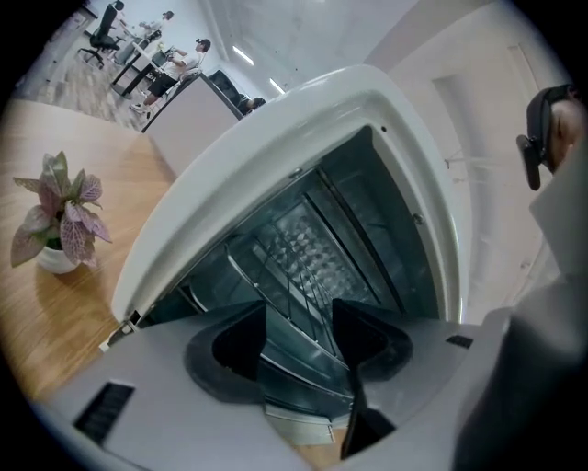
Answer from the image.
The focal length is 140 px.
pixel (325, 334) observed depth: 303 mm
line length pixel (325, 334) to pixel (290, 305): 126 mm
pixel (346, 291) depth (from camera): 338 mm
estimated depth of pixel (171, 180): 273 mm
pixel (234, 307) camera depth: 70 mm
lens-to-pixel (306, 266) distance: 319 mm
